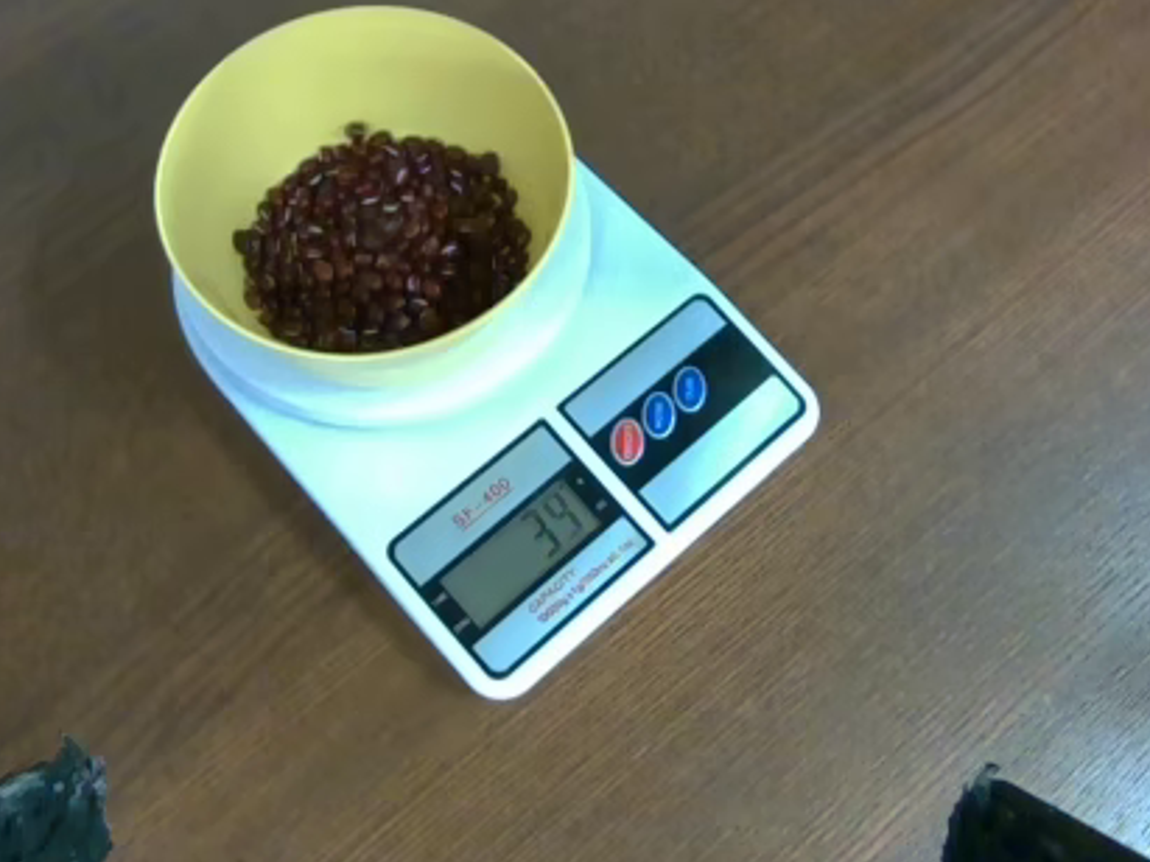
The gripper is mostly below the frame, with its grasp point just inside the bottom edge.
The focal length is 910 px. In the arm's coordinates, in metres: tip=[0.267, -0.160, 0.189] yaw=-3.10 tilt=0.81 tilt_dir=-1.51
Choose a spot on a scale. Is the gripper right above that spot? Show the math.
Scale: pixel (521, 485)
Where the gripper would land: (548, 828)
Gap right in the picture ≈ -0.009 m
Gap up in the picture ≈ 0.105 m
Picture right, in the arm's axes = (cos(yaw), sin(yaw)) = (cos(-3.10), sin(-3.10)) = (-0.999, -0.042)
Picture up, in the arm's axes = (-sin(yaw), cos(yaw)) = (0.042, -0.999)
Move = gap right × picture right + gap up × picture up = -0.009 × (-0.999, -0.042) + 0.105 × (0.042, -0.999) = (0.013, -0.105) m
New position = tip + move = (0.267, -0.160) + (0.013, -0.105) = (0.280, -0.265) m
Length of the move = √(0.013² + (-0.105)²) = 0.106 m
Lined up (within 0.02 m)? 0.106 ≥ 0.02, so no
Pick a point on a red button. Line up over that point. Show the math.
Red button: pixel (628, 432)
Where the gripper would land: (548, 828)
Gap right in the picture ≈ 0.027 m
Gap up in the picture ≈ 0.125 m
Picture right, in the arm's axes = (cos(yaw), sin(yaw)) = (cos(-3.10), sin(-3.10)) = (-0.999, -0.042)
Picture up, in the arm's axes = (-sin(yaw), cos(yaw)) = (0.042, -0.999)
Move = gap right × picture right + gap up × picture up = 0.027 × (-0.999, -0.042) + 0.125 × (0.042, -0.999) = (-0.022, -0.126) m
New position = tip + move = (0.267, -0.160) + (-0.022, -0.126) = (0.245, -0.286) m
Length of the move = √((-0.022)² + (-0.126)²) = 0.128 m
Lined up before the move (within 0.02 m)? 0.128 ≥ 0.02, so no
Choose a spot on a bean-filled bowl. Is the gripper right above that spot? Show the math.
Bean-filled bowl: pixel (365, 160)
Where the gripper would land: (548, 828)
Gap right in the picture ≈ -0.060 m
Gap up in the picture ≈ 0.210 m
Picture right, in the arm's axes = (cos(yaw), sin(yaw)) = (cos(-3.10), sin(-3.10)) = (-0.999, -0.042)
Picture up, in the arm's axes = (-sin(yaw), cos(yaw)) = (0.042, -0.999)
Move = gap right × picture right + gap up × picture up = -0.060 × (-0.999, -0.042) + 0.210 × (0.042, -0.999) = (0.069, -0.207) m
New position = tip + move = (0.267, -0.160) + (0.069, -0.207) = (0.336, -0.367) m
Length of the move = √(0.069² + (-0.207)²) = 0.218 m
Lined up (within 0.02 m)? 0.218 ≥ 0.02, so no
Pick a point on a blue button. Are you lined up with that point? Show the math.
Blue button: pixel (689, 382)
Where the gripper would land: (548, 828)
Gap right in the picture ≈ 0.048 m
Gap up in the picture ≈ 0.143 m
Picture right, in the arm's axes = (cos(yaw), sin(yaw)) = (cos(-3.10), sin(-3.10)) = (-0.999, -0.042)
Picture up, in the arm's axes = (-sin(yaw), cos(yaw)) = (0.042, -0.999)
Move = gap right × picture right + gap up × picture up = 0.048 × (-0.999, -0.042) + 0.143 × (0.042, -0.999) = (-0.042, -0.145) m
New position = tip + move = (0.267, -0.160) + (-0.042, -0.145) = (0.225, -0.305) m
Length of the move = √((-0.042)² + (-0.145)²) = 0.151 m
Lined up (within 0.02 m)? 0.151 ≥ 0.02, so no
